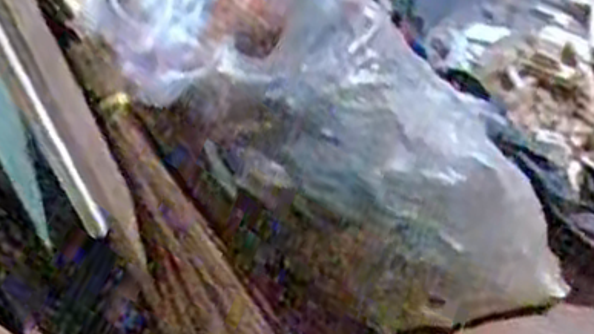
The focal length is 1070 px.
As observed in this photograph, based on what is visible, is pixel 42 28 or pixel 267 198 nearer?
pixel 42 28

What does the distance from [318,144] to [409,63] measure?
0.20m

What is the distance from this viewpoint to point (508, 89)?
2.05 m

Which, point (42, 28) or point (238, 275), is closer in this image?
point (42, 28)

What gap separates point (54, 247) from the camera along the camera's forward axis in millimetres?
1481

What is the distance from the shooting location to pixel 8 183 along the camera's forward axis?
1.49m

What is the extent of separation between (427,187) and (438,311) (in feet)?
0.65

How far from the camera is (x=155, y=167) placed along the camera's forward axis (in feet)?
5.01

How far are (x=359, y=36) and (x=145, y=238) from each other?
417 millimetres

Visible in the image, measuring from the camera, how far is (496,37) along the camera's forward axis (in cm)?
235.9

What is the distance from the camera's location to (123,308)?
1515mm

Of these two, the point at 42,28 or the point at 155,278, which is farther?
the point at 155,278

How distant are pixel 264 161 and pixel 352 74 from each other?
177 millimetres

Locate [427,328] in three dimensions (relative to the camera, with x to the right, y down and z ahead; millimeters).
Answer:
(199, 246, 1641)

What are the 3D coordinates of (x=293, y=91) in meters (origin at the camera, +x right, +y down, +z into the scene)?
(-0.004, -0.107, 1.519)

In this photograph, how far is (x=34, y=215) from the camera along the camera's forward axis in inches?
57.66

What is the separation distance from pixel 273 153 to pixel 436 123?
0.25m

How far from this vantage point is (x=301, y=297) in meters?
1.60

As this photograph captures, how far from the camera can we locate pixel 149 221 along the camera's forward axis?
1.51m

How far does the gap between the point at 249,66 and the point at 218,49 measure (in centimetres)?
6.5

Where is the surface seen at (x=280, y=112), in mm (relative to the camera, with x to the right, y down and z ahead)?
(-23, -77, 1535)
